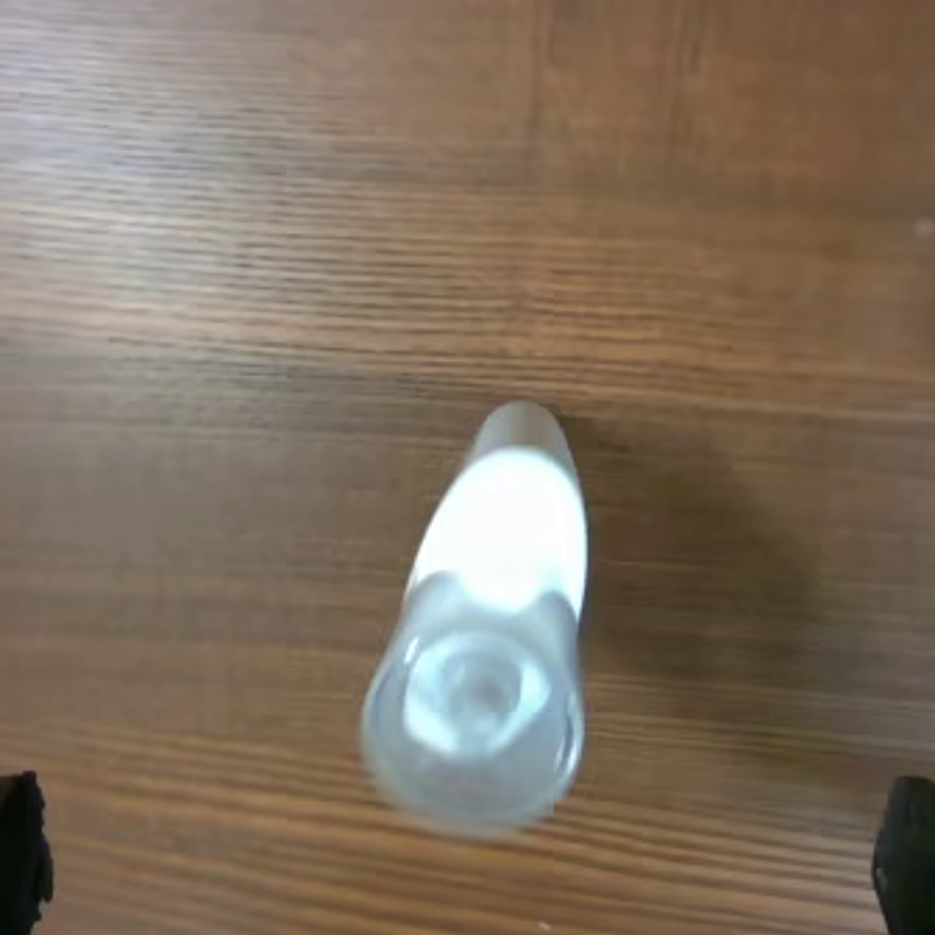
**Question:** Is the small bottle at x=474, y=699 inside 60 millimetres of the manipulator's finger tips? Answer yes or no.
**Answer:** Yes

